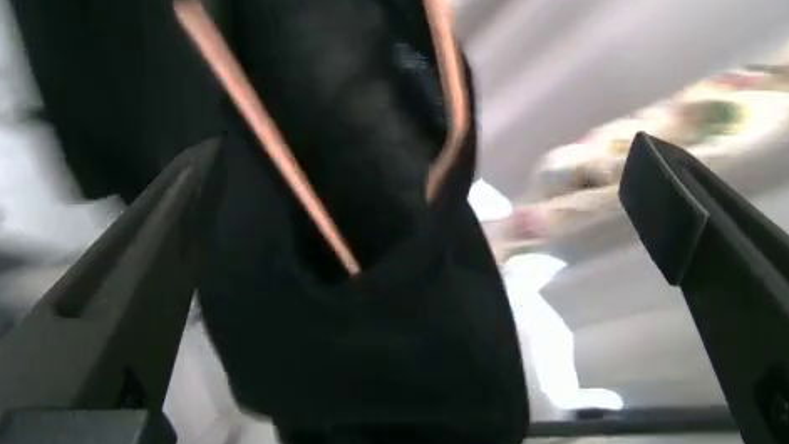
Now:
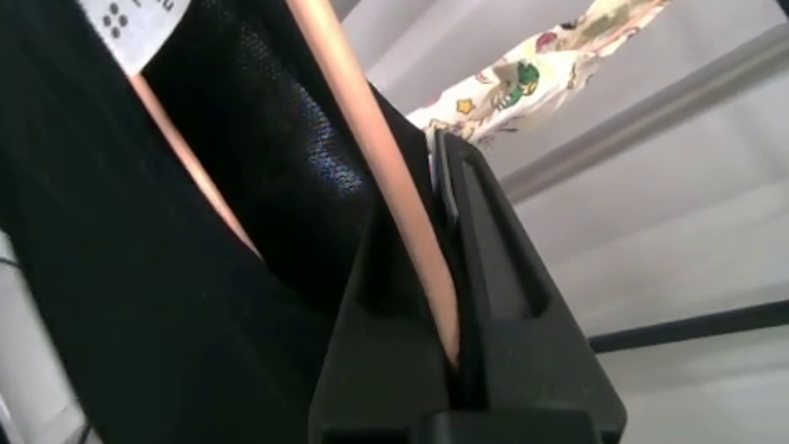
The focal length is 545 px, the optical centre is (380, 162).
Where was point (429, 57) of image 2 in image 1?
[553, 84]
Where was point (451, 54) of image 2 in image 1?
[577, 81]
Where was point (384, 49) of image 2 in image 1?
[503, 74]
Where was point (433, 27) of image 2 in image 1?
[557, 54]
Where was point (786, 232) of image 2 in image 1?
out of view
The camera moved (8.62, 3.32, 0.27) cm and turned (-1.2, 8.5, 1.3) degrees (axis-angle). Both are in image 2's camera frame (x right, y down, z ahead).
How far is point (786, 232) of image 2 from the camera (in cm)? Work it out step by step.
Match in image 1: out of view, so can't triangulate
Depth: about 80.9 cm
